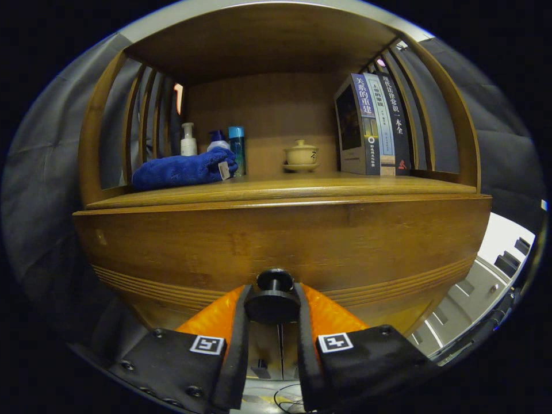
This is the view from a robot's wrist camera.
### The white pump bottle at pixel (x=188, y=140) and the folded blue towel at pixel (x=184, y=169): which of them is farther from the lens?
The white pump bottle is further.

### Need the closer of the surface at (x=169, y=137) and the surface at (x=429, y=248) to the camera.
The surface at (x=429, y=248) is nearer the lens.

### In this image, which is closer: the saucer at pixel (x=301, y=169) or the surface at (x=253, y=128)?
The saucer at pixel (x=301, y=169) is in front.

